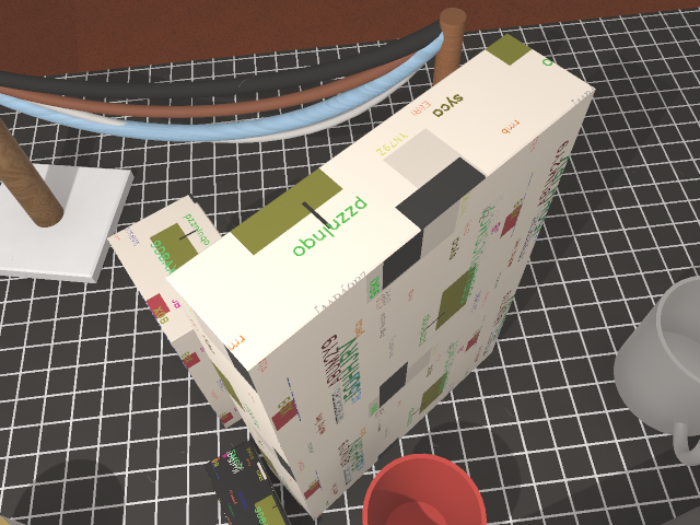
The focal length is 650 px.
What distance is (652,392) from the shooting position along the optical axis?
479mm

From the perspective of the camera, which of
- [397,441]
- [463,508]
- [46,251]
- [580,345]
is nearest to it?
[463,508]

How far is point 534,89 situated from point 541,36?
508 mm

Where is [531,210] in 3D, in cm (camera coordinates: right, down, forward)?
(9.7, -2.8, 34.8)

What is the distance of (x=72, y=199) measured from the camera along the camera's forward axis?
0.63 m

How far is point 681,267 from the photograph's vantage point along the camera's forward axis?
0.58 m

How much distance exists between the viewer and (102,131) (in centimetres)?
49.3

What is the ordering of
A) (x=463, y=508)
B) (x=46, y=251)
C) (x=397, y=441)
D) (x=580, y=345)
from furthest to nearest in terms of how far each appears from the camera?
(x=46, y=251)
(x=580, y=345)
(x=397, y=441)
(x=463, y=508)

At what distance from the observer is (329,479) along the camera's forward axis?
42.9 cm

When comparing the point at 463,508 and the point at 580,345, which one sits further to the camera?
the point at 580,345

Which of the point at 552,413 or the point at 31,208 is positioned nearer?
the point at 552,413

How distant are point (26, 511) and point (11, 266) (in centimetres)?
21.7

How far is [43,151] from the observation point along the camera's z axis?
67.9cm

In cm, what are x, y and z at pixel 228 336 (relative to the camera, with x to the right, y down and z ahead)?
(-4.4, 2.7, 23.3)

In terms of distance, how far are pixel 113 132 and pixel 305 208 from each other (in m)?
0.29

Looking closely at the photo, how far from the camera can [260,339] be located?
9.15 inches

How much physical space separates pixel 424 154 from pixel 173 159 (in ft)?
1.48

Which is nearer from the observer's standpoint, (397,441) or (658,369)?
(658,369)

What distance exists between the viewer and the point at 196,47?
5.634ft

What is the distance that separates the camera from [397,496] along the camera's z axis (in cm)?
46.5

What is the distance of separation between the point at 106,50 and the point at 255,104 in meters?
1.46

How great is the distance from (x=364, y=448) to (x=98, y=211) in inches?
13.80

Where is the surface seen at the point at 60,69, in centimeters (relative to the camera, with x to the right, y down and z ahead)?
(-75.2, -50.2, 168.9)
